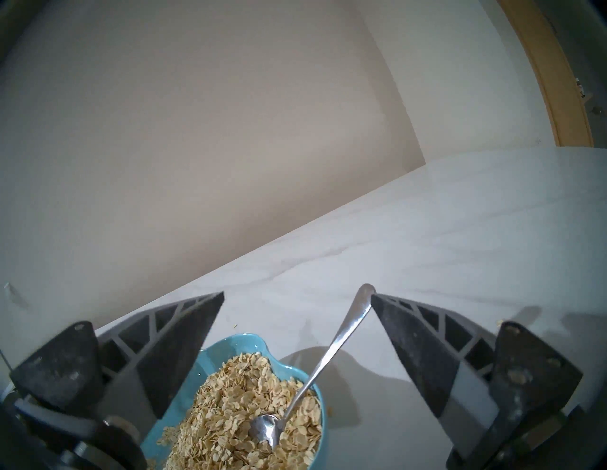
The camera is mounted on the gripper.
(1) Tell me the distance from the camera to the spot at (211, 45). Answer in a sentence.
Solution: From the viewpoint of this photo, the spot at (211, 45) is 0.772 m away.
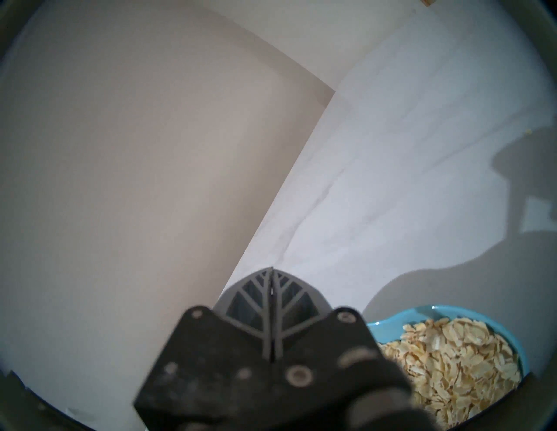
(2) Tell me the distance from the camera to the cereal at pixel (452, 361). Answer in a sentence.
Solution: From the viewpoint of this photo, the cereal at pixel (452, 361) is 0.079 m away.
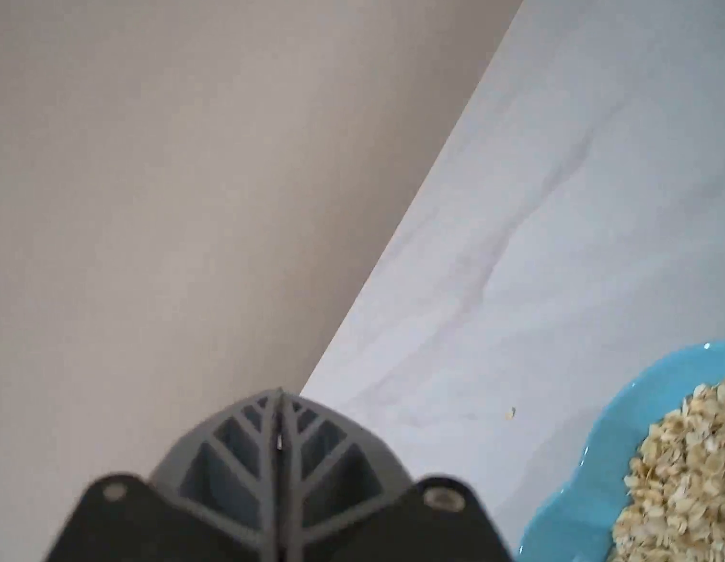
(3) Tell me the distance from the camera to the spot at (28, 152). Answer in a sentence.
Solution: From the viewpoint of this photo, the spot at (28, 152) is 0.727 m away.
